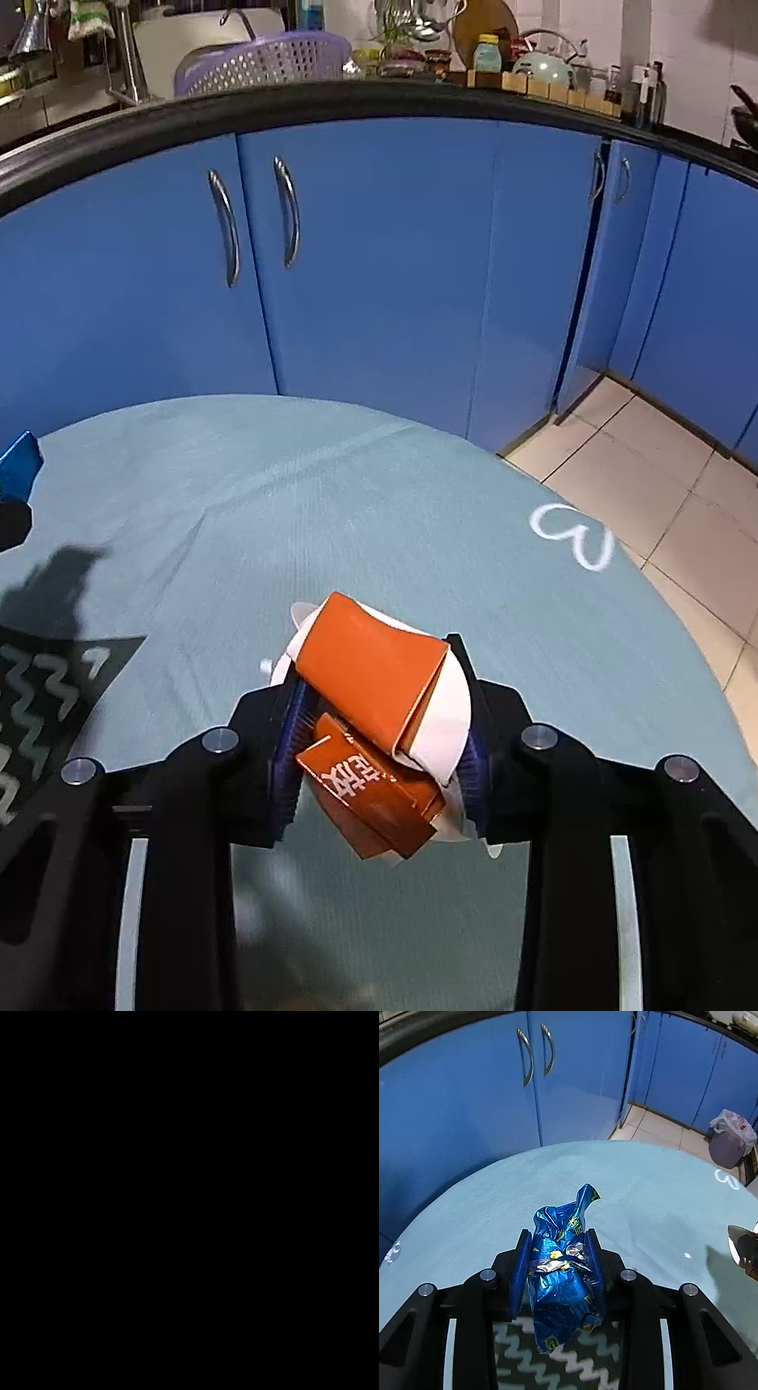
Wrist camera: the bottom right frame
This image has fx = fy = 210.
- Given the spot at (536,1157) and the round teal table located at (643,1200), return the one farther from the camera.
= spot at (536,1157)
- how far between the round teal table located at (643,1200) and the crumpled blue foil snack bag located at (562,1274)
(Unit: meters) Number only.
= 0.145
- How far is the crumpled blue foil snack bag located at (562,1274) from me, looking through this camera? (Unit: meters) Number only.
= 0.093
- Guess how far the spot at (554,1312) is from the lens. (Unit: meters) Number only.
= 0.086
